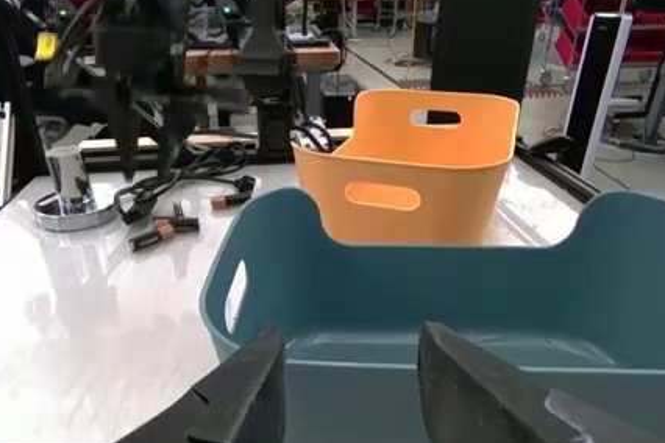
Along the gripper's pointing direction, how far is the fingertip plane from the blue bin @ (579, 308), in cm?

I'd say 22.6 cm.

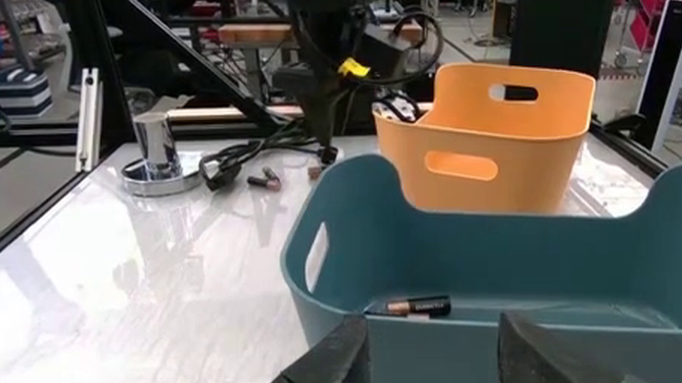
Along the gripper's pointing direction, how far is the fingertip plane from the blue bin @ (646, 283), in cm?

I'd say 23.1 cm.

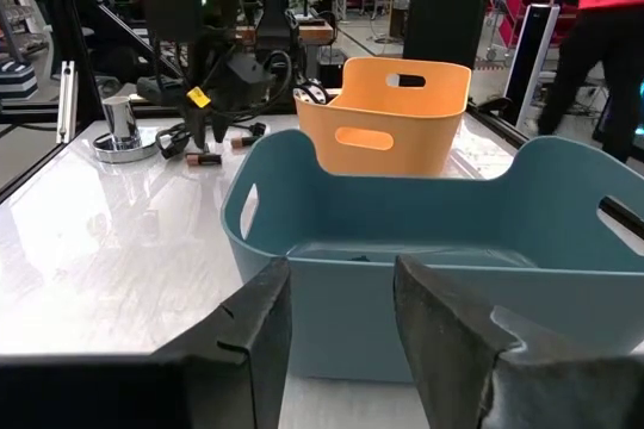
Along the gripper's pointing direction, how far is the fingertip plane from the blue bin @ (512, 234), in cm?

I'd say 23.1 cm.

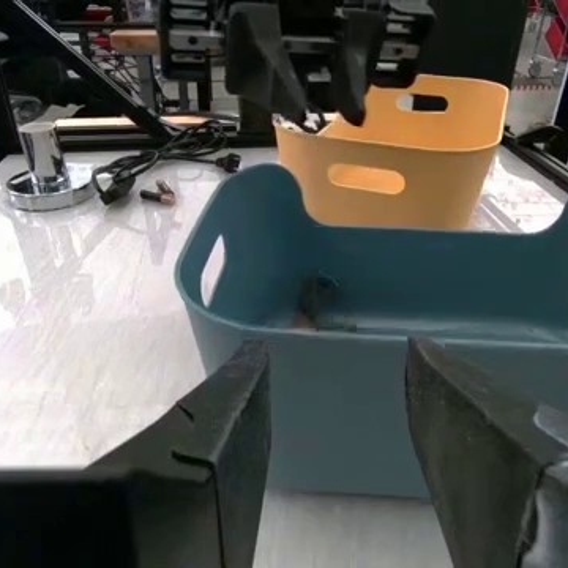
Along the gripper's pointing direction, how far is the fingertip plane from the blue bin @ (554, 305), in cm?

I'd say 23.4 cm.

